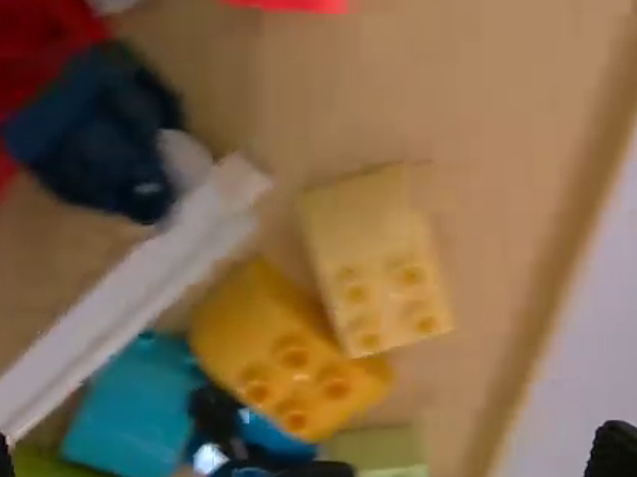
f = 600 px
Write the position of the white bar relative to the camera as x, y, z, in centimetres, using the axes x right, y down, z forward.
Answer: (-4.4, 1.4, 14.5)
